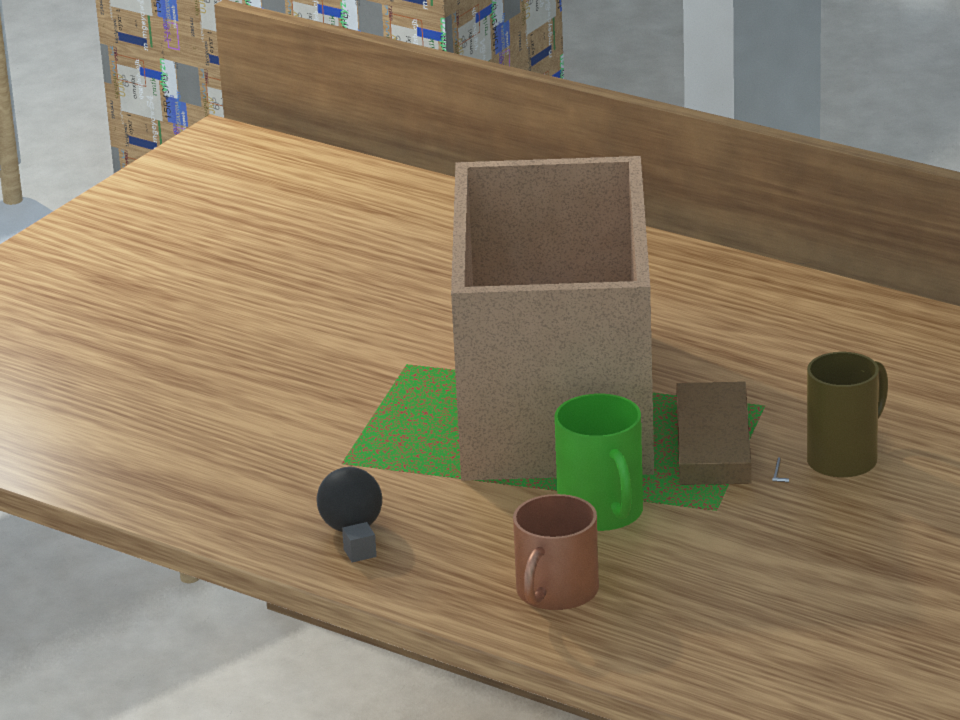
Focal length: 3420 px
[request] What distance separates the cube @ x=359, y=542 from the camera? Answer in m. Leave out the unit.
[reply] 3.40
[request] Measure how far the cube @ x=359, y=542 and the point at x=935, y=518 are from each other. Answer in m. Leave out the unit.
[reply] 0.58
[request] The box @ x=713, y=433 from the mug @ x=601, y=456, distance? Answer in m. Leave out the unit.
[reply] 0.19
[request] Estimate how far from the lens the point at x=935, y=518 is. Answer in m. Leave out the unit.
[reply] 3.44
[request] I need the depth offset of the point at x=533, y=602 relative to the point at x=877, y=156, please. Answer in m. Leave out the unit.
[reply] -0.57
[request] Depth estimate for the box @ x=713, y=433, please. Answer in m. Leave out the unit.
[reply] 3.55
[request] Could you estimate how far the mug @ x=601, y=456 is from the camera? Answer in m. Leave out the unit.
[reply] 3.40
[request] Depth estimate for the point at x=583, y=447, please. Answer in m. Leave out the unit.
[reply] 3.40
